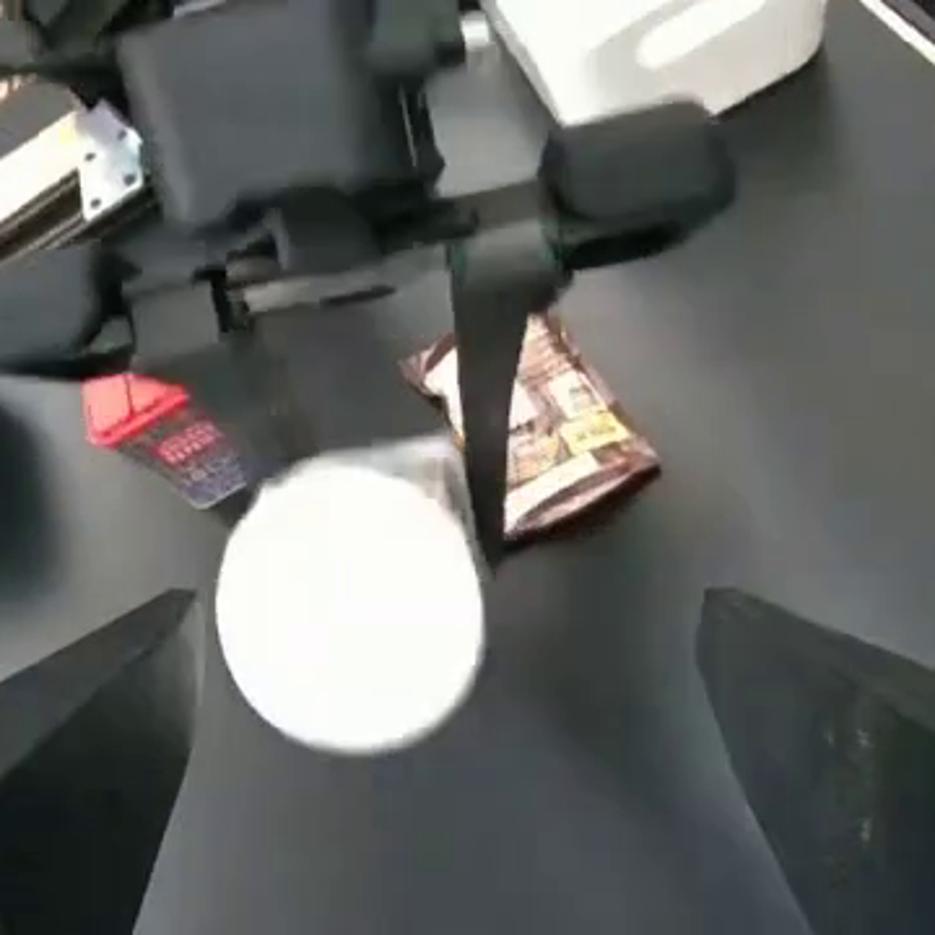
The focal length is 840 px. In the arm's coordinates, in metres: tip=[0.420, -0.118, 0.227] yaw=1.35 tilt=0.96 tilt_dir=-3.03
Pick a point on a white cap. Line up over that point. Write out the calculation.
White cap: at (349, 603)
Where the gripper would land: (687, 833)
Gap right in the picture ≈ -0.023 m
Gap up in the picture ≈ 0.013 m
Picture right, in the arm's axes = (cos(yaw), sin(yaw)) = (cos(1.35), sin(1.35)) = (0.219, 0.976)
Picture up, in the arm's axes = (-sin(yaw), cos(yaw)) = (-0.976, 0.219)
Move = gap right * picture right + gap up * picture up = -0.023 * (0.219, 0.976) + 0.013 * (-0.976, 0.219) = (-0.018, -0.020) m
Target = tip + move = (0.420, -0.118) + (-0.018, -0.020) = (0.402, -0.138) m
Distance to move = sqrt((-0.018)^2 + (-0.020)^2) = 0.027 m
Already lined up (within 0.02 m)? 0.027 >= 0.02, so no
